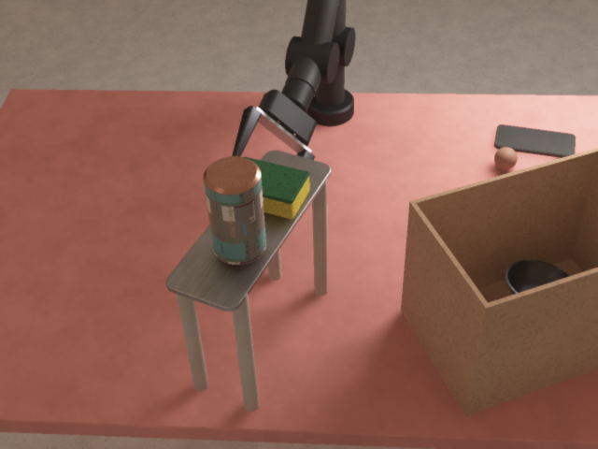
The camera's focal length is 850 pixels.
[request] I'm trying to figure out if the can @ <235, 210> or the ball @ <505, 158> is closer to the camera. Which?
[reply] Of the can @ <235, 210> and the ball @ <505, 158>, the shallower in depth is the can.
[request] Given 3 feet, is the phone @ <535, 140> nearer the camera than that? (Y/N)
[reply] N
[request] Say how far the spot at <352, 367> is from the can @ <235, 210>. Roughly is fine.
[reply] The spot at <352, 367> and the can @ <235, 210> are 1 foot apart.
[request] Tell me how far into the scene the spot at <415, 327> sits, measured from the camera. Roughly is fine.
[reply] From the viewpoint of this photo, the spot at <415, 327> is 4 feet away.
[request] Need depth of the spot at <352, 367> from the camera. Roughly is fine.
[reply] The depth of the spot at <352, 367> is 4 feet.
